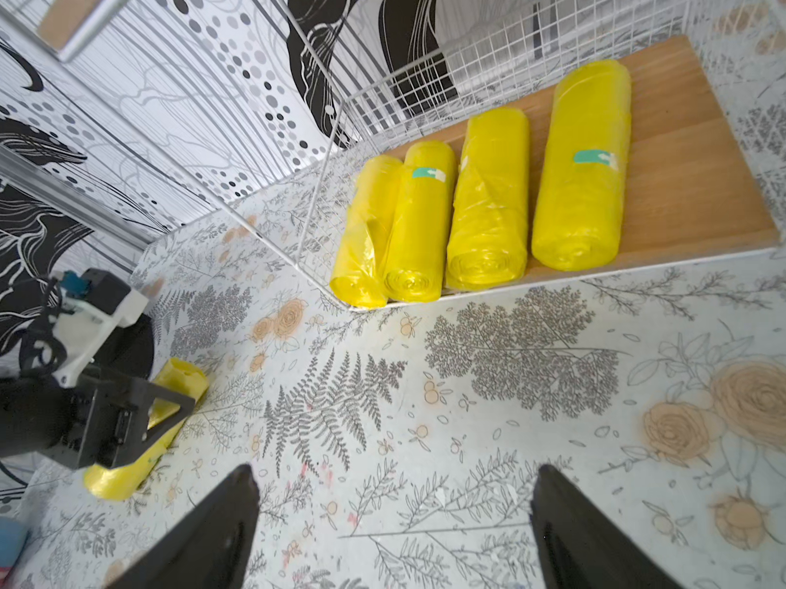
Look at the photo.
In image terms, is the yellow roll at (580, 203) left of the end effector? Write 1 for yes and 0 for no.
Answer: 0
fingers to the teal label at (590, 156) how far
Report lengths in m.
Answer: Something like 0.208m.
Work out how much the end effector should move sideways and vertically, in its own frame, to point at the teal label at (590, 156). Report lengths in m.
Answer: Move 0.119m to the right and 0.068m up.
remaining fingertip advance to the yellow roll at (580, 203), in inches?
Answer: Approximately 5.4in.
